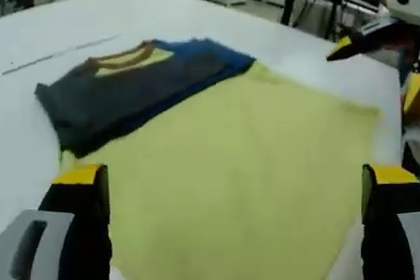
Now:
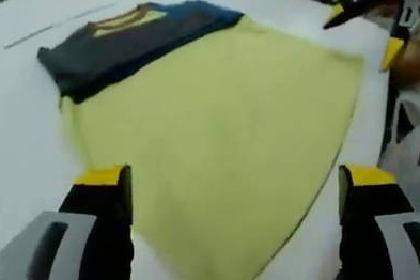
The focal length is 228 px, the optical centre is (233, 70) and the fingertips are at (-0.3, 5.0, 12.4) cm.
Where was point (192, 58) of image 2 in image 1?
[203, 110]
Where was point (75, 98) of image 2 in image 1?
[77, 153]
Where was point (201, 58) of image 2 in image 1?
[212, 111]
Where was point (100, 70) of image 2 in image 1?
[104, 122]
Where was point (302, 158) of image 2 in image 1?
[321, 225]
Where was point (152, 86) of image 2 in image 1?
[160, 144]
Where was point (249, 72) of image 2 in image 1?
[264, 131]
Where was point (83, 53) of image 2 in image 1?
[84, 98]
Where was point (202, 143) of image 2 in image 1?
[217, 214]
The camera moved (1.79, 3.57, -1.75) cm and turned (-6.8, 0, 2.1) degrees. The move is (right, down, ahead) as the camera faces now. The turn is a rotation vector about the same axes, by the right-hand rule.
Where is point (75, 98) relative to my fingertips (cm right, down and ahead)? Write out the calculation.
Same point in image 1: (77, 153)
Lens distortion: too large to triangulate
Estimated depth ≈ 20.1 cm
Right of the camera ≈ -17.2 cm
Down from the camera ≈ 3.0 cm
From the fingertips = (right, down, depth) - fingertips = (-17.2, 3.0, 20.1) - (-0.3, 5.0, 12.4) = (-16.9, -2.0, 7.7) cm
If I closed now, would that point be between the fingertips? no
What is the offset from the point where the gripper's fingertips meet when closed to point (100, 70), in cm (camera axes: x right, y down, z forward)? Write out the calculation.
Same point in image 1: (104, 122)
Lens distortion: too large to triangulate
Estimated depth ≈ 23.3 cm
Right of the camera ≈ -15.5 cm
Down from the camera ≈ -0.1 cm
From the fingertips = (right, down, depth) - fingertips = (-15.5, -0.1, 23.3) - (-0.3, 5.0, 12.4) = (-15.2, -5.1, 10.9) cm
If I closed now, would that point be between the fingertips? no
